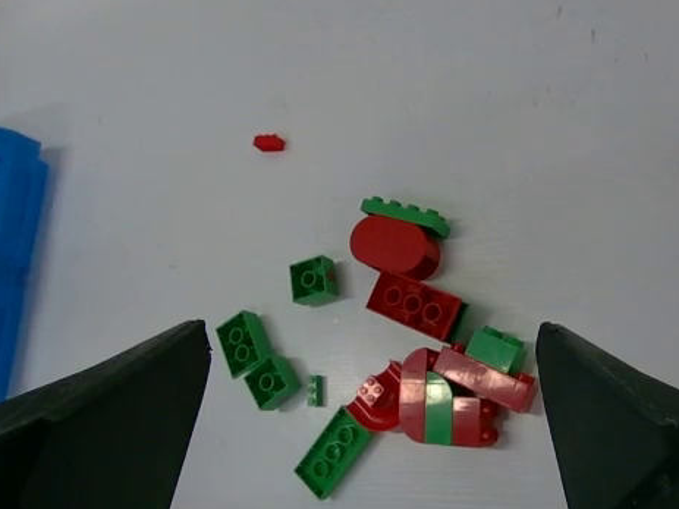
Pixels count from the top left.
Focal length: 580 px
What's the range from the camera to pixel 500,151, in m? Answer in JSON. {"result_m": 0.430}
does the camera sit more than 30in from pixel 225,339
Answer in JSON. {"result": false}
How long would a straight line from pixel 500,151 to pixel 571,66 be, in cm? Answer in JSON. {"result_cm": 8.2}
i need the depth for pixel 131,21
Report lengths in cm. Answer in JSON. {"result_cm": 70.2}
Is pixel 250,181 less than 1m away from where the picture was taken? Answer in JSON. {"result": true}
